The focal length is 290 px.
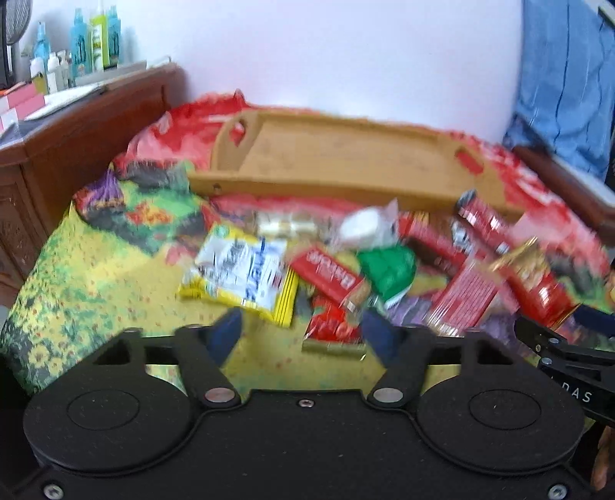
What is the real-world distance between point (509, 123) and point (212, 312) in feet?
3.05

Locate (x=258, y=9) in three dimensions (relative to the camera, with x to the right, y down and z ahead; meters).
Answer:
(-0.115, -0.567, 0.518)

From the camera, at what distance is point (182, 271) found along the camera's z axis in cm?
20.6

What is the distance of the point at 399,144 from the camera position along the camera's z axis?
16.64 inches

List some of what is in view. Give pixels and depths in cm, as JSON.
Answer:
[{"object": "empty wooden tray", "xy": [346, 153], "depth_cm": 36.5}, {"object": "flowered cloth", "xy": [96, 277], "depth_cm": 19.5}, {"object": "small red pack", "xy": [330, 330], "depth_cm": 17.4}]

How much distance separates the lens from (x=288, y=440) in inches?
1.84

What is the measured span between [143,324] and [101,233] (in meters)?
0.13

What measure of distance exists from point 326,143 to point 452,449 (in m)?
0.40

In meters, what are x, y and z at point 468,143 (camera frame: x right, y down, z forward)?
(0.411, -0.250, 0.610)

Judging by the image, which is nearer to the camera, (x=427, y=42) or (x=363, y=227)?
(x=363, y=227)

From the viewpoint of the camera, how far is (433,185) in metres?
0.32

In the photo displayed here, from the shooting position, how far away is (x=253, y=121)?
40.8cm

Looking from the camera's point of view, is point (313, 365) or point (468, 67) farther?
point (468, 67)

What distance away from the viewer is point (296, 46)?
587mm

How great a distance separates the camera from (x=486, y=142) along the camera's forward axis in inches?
27.47

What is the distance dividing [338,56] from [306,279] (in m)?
0.64

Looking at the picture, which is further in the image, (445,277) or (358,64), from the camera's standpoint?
(358,64)

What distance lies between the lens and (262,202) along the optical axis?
269 mm
